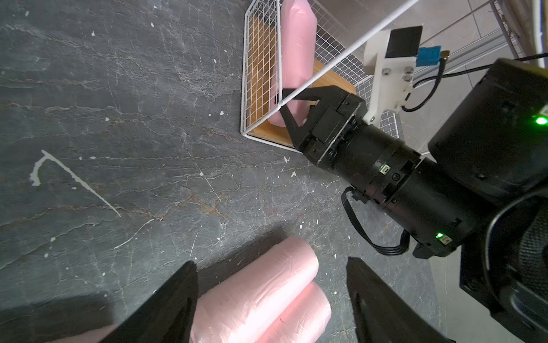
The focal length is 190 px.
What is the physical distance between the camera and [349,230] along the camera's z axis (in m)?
0.346

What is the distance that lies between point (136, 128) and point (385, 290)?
8.66 inches

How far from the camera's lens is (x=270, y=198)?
0.849 ft

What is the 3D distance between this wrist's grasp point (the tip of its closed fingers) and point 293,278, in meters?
0.122

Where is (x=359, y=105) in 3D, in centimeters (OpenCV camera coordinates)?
(7.5, -4.8, 16.7)

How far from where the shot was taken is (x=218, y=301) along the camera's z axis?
0.160m

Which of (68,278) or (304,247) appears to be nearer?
(68,278)

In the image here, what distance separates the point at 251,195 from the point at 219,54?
0.599 feet

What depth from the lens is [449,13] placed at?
47.3 centimetres

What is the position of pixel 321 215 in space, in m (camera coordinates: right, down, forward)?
(0.078, 0.077, 0.311)

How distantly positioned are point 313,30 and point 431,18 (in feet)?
1.492

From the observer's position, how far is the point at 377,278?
0.074m

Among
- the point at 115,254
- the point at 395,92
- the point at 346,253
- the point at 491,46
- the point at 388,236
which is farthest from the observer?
the point at 491,46

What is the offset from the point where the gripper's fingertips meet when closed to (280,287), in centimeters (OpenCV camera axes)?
(0.7, 6.2, 9.3)

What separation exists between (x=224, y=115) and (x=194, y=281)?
0.190 metres

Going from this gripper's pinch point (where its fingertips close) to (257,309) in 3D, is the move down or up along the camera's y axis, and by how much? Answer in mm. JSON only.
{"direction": "down", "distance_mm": 68}

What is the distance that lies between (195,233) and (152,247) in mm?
37

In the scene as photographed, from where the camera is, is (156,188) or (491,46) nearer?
(156,188)

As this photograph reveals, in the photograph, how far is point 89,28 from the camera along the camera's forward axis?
179 mm

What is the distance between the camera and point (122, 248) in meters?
0.158

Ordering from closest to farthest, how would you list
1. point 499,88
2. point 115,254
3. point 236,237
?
point 499,88 < point 115,254 < point 236,237

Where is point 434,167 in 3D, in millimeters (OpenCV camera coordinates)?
(122, 3, 144)

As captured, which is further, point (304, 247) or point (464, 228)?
point (304, 247)

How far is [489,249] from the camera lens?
12.3cm

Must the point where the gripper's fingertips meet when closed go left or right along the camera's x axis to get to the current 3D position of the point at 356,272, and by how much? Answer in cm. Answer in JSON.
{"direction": "right", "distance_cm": 3.5}

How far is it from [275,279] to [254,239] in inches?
2.11

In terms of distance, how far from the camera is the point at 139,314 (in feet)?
0.213
